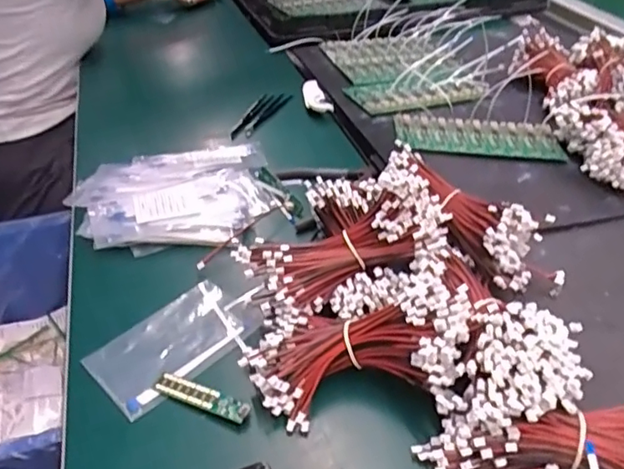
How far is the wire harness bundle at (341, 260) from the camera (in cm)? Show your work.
Edges: (231, 252), (457, 252)
True size ≈ 19.2 cm
Size in the image = 457 - 231 = 226 px
Focal length ≈ 570 px
Distance from the camera = focal length × true size / size in the image = 570 × 19.2 / 226 = 48.4 cm
